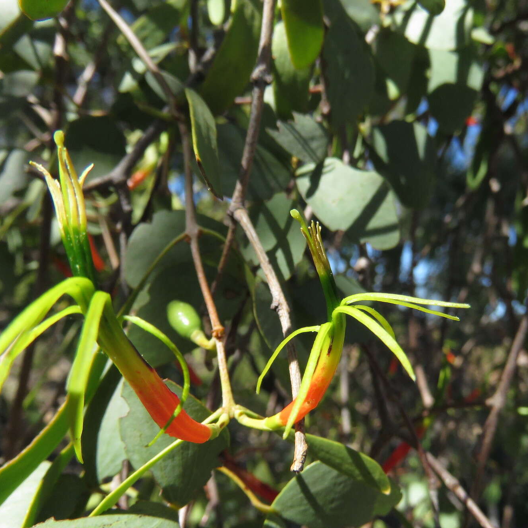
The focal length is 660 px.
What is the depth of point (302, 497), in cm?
15.1
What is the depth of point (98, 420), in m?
0.151
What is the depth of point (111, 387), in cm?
15.4
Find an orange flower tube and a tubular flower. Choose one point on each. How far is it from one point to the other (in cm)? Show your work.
Orange flower tube: at (149, 385), depth ~ 10.5 cm
Tubular flower: at (109, 320), depth ~ 10.0 cm
Difference across the image ~ 1.2 cm
Depth difference = 10.5 - 10.0 = 0.5 cm
Straight-line distance = sqrt(difference across the image**2 + depth difference**2) = sqrt(1.2**2 + 0.5**2) = 1.3 cm
